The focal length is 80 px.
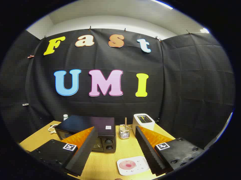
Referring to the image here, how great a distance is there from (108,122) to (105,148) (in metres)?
0.182

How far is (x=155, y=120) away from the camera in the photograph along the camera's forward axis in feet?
3.343

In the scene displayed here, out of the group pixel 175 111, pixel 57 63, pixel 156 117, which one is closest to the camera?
pixel 57 63

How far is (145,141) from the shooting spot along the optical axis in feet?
0.267

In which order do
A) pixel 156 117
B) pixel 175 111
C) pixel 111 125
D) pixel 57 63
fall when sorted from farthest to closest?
pixel 156 117, pixel 175 111, pixel 57 63, pixel 111 125

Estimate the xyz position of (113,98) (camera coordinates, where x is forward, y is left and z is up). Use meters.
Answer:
(0.873, 0.071, -0.109)

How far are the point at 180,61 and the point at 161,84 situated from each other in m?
0.460

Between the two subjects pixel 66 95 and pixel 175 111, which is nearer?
pixel 66 95

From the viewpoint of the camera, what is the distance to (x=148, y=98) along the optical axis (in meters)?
0.981

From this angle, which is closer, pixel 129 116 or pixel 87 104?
pixel 87 104

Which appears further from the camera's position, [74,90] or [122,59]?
[122,59]

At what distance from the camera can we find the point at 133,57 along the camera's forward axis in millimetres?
932

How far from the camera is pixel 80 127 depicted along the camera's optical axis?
35.7 centimetres

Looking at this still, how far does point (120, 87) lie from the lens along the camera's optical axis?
2.923 feet

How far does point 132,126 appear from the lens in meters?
0.713

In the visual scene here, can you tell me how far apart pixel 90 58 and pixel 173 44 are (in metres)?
1.153

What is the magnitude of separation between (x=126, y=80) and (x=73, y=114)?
0.741 meters

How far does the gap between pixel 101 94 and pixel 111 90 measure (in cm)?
11.6

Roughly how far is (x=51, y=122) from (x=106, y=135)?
2.707ft

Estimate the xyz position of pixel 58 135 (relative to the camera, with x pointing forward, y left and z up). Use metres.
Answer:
(0.286, 0.347, -0.287)

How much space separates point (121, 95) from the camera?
0.894 meters

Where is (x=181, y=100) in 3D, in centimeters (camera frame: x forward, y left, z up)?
(78.0, -73.0, -12.9)

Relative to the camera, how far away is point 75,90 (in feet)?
2.532
